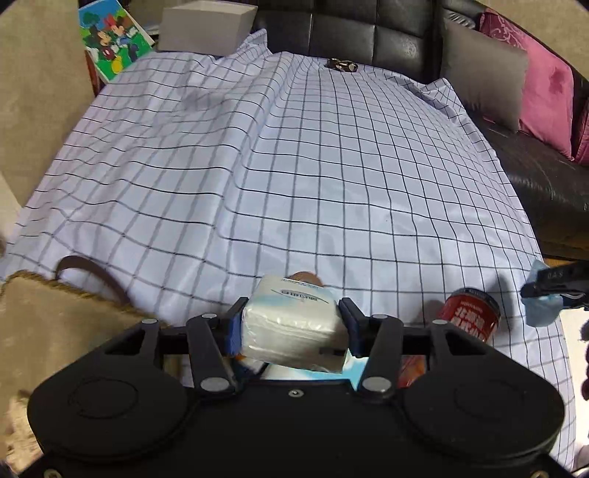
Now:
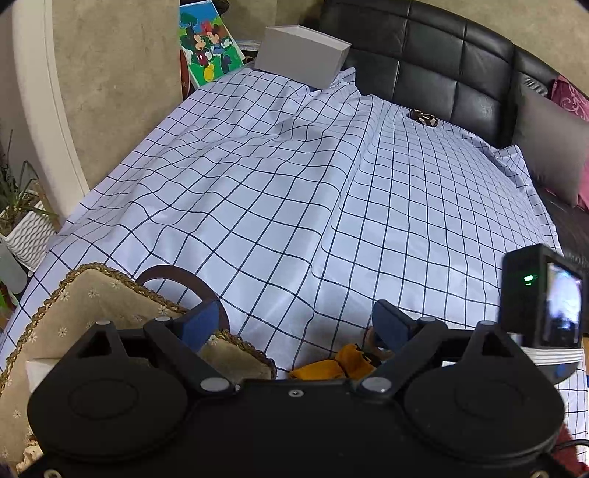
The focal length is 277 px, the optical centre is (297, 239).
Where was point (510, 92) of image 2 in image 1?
[434, 28]
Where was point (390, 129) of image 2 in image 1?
[303, 80]
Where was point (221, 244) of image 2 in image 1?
[130, 226]
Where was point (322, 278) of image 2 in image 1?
[231, 239]
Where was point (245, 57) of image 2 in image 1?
[154, 41]
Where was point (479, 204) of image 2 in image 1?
[401, 138]
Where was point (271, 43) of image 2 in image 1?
[170, 23]
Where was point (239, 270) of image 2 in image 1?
[148, 247]
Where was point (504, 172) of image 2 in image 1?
[433, 106]
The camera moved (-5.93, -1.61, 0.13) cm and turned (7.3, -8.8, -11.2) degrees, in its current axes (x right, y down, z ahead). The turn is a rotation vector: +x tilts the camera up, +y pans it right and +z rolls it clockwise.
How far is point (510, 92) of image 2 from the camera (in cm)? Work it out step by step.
Same point in image 1: (434, 28)
Lens distortion: too large to triangulate
Depth ~ 75.8 cm
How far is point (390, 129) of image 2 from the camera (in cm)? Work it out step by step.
Same point in image 1: (303, 80)
Lens distortion: too large to triangulate
Depth ~ 64.4 cm
